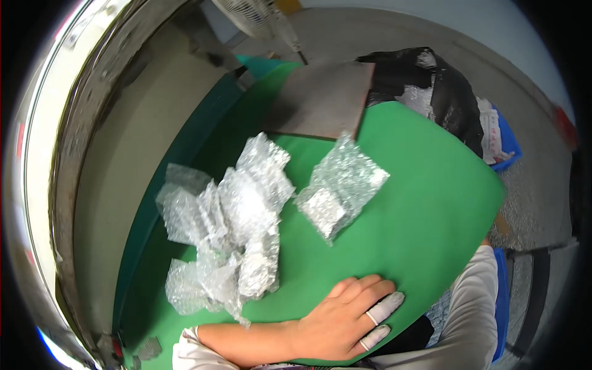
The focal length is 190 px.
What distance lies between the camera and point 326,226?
23.6cm

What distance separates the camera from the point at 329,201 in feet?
0.809

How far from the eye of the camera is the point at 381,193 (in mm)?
238

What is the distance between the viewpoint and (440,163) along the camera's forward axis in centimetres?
19.9

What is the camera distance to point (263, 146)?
0.766ft

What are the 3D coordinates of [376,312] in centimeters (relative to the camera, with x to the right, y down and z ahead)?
(8.6, 12.6, 15.8)

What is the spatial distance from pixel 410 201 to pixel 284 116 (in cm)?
27.0

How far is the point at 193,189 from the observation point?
32.9 centimetres

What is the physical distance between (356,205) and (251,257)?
142 millimetres

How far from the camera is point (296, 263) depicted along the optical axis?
0.264 meters

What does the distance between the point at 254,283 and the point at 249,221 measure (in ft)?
0.304

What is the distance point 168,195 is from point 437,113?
60.5cm

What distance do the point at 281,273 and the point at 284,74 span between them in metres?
0.435

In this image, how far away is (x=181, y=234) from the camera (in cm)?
24.3

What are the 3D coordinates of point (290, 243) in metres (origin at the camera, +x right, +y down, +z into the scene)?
(-0.008, 0.074, 0.275)

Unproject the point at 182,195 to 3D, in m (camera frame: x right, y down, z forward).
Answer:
(-0.174, 0.003, 0.254)

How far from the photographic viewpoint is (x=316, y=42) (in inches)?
70.32
